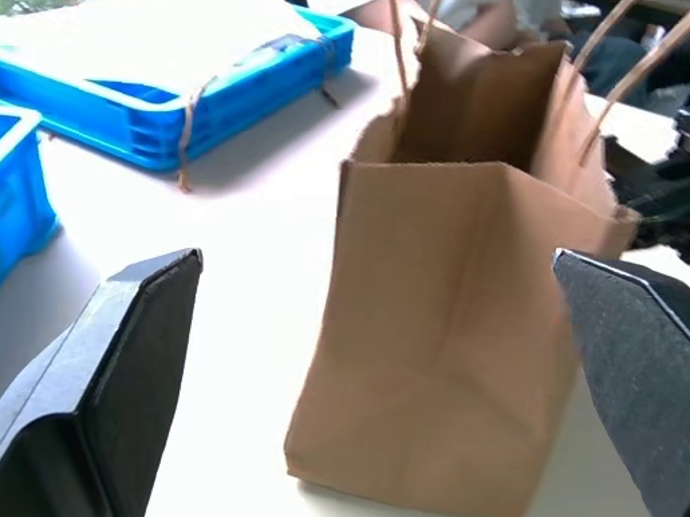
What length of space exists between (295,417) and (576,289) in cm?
14.2

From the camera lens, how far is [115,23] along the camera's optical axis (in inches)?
20.03

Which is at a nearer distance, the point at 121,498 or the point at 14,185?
the point at 121,498

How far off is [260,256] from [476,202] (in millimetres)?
212

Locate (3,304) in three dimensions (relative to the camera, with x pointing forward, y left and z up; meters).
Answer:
(0.293, 0.193, -0.026)

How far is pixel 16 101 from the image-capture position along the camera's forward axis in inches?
18.28

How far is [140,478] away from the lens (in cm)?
7.3

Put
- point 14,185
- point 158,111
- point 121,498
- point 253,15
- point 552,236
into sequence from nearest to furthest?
1. point 121,498
2. point 552,236
3. point 14,185
4. point 158,111
5. point 253,15

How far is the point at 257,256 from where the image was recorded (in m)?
0.356

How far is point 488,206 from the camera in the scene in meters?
0.171

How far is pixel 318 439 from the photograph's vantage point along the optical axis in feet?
0.709

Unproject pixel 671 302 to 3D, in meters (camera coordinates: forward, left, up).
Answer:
(0.073, -0.045, -0.006)

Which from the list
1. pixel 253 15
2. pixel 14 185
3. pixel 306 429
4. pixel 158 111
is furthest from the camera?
pixel 253 15

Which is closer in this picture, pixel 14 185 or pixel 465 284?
pixel 465 284

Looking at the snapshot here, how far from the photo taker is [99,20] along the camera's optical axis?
504 millimetres

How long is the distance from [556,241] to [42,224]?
1.045 feet

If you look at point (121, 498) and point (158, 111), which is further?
point (158, 111)

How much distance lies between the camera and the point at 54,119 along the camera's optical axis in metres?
0.448

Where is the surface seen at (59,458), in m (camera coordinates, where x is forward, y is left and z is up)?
(0.061, 0.033, -0.023)

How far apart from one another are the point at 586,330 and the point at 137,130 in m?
0.384

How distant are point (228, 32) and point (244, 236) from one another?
0.269 m

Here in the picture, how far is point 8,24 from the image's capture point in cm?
48.5

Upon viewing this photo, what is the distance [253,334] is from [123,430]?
23.4 centimetres
